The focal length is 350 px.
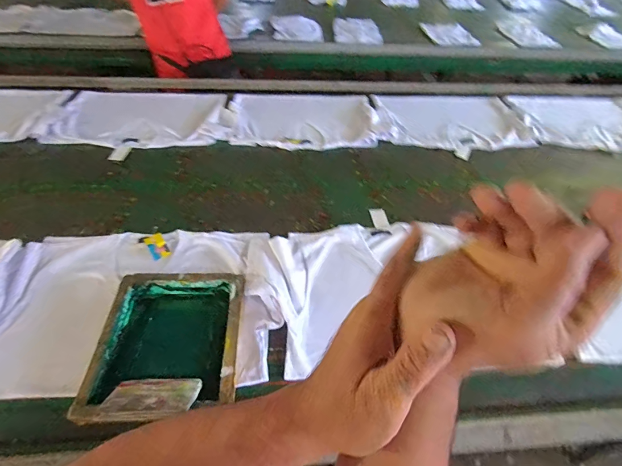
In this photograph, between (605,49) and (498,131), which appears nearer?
(498,131)

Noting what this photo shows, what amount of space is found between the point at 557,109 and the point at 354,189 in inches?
38.31

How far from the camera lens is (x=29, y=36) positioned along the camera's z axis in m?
1.752

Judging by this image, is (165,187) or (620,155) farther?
(620,155)

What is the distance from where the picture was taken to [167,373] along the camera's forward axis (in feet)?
1.949

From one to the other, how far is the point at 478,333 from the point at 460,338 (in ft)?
0.033

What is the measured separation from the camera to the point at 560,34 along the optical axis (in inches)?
80.62

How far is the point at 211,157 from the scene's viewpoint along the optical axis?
1.048 metres

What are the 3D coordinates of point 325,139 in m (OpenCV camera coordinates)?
(0.048, -0.305, 1.149)

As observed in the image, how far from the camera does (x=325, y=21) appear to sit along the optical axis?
2150mm

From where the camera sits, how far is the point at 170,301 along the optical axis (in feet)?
2.308

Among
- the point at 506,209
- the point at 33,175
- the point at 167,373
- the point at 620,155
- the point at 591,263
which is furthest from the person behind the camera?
the point at 620,155

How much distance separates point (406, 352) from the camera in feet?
0.690

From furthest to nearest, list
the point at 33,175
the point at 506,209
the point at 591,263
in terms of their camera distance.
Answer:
1. the point at 33,175
2. the point at 506,209
3. the point at 591,263

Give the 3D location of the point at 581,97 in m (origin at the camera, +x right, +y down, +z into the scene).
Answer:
(1.133, -0.568, 1.474)

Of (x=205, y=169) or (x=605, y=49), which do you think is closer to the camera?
(x=205, y=169)

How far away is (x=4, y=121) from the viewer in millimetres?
1239

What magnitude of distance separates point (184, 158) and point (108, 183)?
0.692 feet

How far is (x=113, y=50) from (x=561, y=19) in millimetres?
2479

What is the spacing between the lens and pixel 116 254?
0.775m

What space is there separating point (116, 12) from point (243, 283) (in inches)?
77.09

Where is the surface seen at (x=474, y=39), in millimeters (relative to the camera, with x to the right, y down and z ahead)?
(854, -1010, 1836)

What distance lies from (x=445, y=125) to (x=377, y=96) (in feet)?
0.914
